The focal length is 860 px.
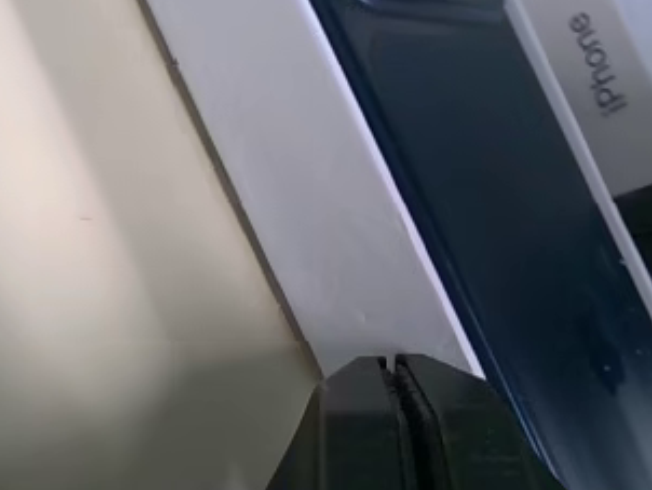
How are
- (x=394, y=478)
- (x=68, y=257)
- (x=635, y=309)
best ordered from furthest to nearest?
(x=635, y=309), (x=68, y=257), (x=394, y=478)

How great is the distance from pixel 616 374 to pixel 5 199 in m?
0.10

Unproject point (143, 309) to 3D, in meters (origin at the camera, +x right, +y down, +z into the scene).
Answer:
(-0.021, 0.008, 0.097)

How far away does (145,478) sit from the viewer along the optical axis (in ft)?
0.29

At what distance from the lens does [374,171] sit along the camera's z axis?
10.0cm

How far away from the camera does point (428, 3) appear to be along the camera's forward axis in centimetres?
13.4

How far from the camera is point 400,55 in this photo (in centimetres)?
11.6

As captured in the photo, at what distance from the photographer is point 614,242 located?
0.17 metres

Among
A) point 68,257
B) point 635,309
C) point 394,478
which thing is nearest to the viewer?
point 394,478

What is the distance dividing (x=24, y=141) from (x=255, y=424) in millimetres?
42

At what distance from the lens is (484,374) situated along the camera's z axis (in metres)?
0.10

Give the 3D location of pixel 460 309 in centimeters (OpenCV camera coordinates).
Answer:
(1.6, 0.8, 10.3)

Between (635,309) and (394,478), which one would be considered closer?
(394,478)

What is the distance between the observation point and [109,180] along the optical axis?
0.330 feet

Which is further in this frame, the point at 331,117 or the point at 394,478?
the point at 331,117

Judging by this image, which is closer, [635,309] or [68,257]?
[68,257]

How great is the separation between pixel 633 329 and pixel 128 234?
4.05 inches

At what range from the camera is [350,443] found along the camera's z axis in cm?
7.0

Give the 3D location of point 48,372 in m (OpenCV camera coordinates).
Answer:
(-0.028, 0.013, 0.084)

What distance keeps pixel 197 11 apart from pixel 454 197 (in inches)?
1.59

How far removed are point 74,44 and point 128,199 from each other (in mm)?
20

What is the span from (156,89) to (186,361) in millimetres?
37

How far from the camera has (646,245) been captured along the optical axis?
0.19 m
